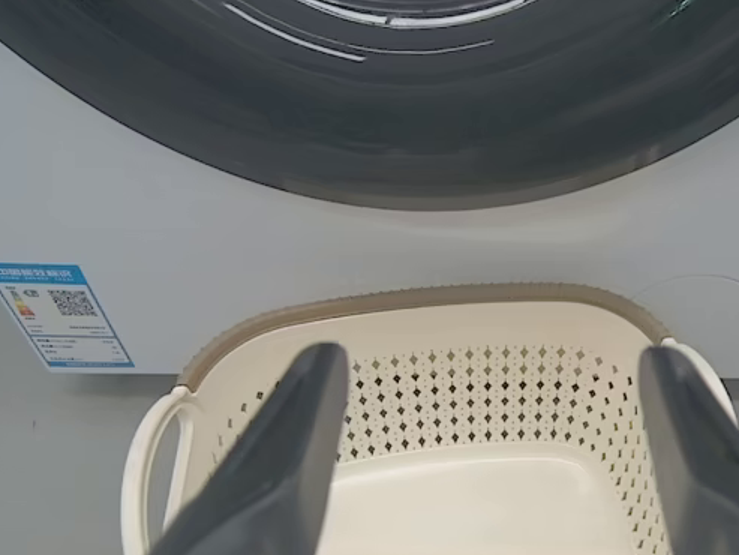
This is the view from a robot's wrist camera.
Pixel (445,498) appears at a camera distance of 509 mm.
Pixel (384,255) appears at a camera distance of 473 mm.
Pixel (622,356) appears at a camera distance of 443 mm.
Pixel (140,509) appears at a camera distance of 353 mm.
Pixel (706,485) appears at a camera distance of 72 mm.
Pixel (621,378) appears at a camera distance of 453 mm.
